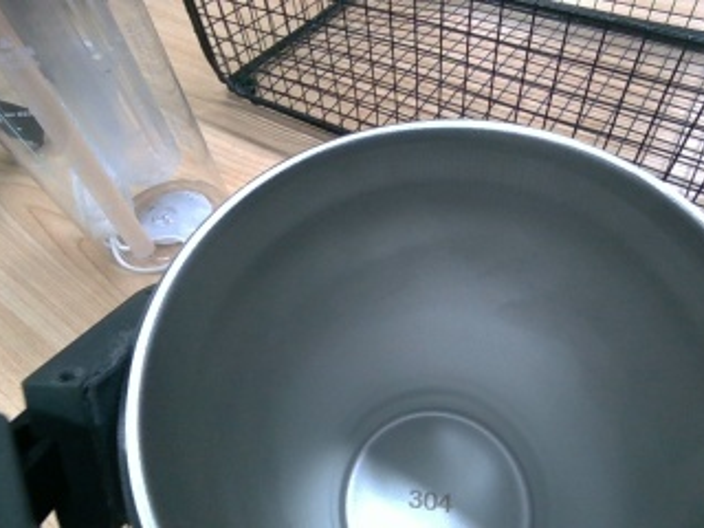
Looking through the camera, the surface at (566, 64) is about 31.0cm away.
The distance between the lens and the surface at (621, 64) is 30.3cm.
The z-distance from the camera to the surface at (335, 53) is 35.2cm.
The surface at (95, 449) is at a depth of 6.4cm.
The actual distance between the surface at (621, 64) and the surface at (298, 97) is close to 21.7cm.
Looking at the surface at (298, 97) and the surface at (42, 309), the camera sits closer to the surface at (42, 309).
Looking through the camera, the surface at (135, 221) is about 22.1cm away.
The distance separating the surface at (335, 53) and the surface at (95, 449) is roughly 34.0cm.
